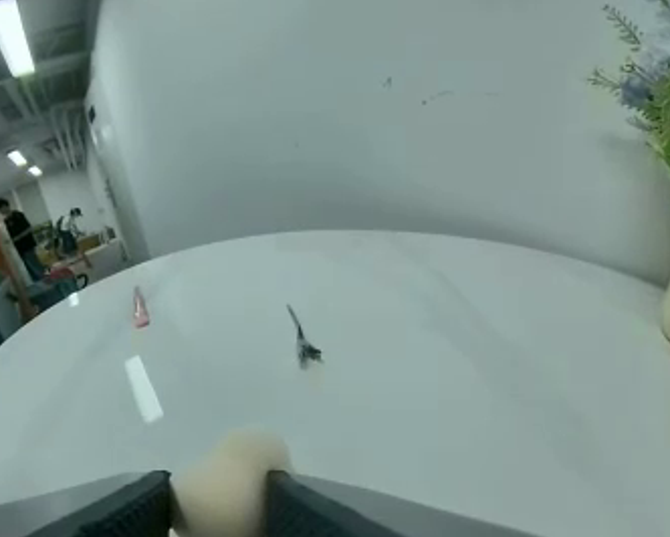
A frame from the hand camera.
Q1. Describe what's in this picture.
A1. A gripper holds a blurry cream-colored object over a glossy white table with a small dark item and a small reddish item on it, with greenery at the right and people in a workspace at the far left.

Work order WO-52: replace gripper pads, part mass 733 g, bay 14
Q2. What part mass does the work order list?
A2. 733 g

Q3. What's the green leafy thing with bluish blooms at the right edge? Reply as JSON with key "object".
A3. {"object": "flowers"}

Q4. Measure the cream ball at [227, 497] to the surface at [364, 295], straight line. I need it in cm.
A4. 23.9 cm

Q5. For the surface at [239, 523] and the surface at [360, 55], which is farther from the camera?
A5. The surface at [360, 55]

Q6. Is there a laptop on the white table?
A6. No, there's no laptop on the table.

Q7. Depth comparison between the cream ball at [227, 497] and the surface at [457, 388]: which is farther?
A7. The surface at [457, 388]

Q8. Which would the camera see as farther away: the surface at [336, 293] or the surface at [233, 420]?
A8. The surface at [336, 293]

